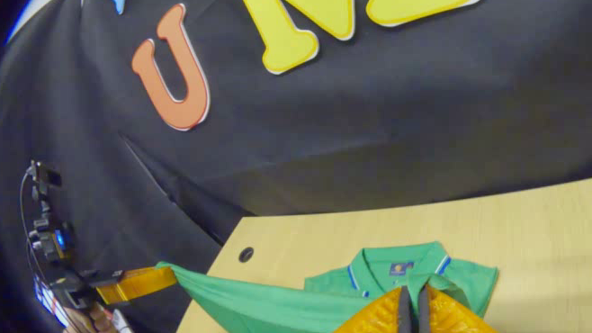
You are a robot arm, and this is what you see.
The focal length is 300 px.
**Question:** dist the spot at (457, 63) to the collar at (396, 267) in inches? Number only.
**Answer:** 14.3

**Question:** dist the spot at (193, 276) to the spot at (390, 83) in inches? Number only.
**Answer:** 13.9

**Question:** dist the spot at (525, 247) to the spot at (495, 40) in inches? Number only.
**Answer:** 13.0

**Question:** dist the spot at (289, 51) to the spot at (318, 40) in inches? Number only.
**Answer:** 2.2

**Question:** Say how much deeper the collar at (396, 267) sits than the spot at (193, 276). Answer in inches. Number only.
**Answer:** 6.5

